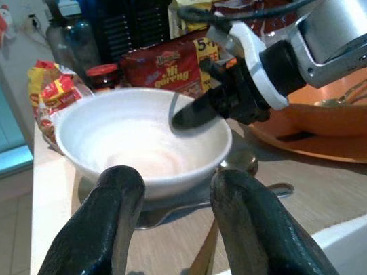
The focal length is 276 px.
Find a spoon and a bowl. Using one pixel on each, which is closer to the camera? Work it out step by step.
Spoon: at (204, 255), depth: about 22.2 cm
Bowl: at (136, 144), depth: about 33.6 cm
Depths: 22.2 < 33.6
Closer: spoon
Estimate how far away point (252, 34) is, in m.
0.25
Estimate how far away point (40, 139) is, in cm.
55.9
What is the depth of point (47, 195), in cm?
36.0
